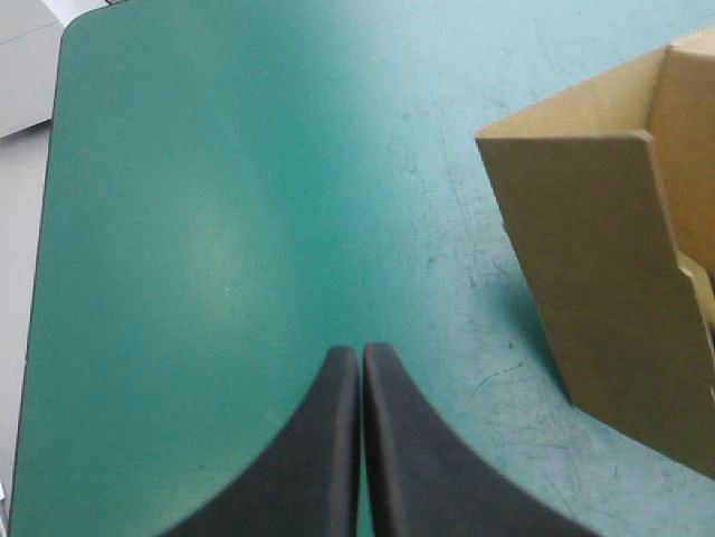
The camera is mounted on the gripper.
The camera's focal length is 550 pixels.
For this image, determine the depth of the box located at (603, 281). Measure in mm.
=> The camera is 237 mm from the box located at (603, 281).
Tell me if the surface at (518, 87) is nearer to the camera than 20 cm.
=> No.
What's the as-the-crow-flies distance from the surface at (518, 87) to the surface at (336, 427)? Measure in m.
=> Best guess: 0.405 m.
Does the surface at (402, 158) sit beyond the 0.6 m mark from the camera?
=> No.
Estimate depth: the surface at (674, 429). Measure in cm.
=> It's 26.6 cm away.
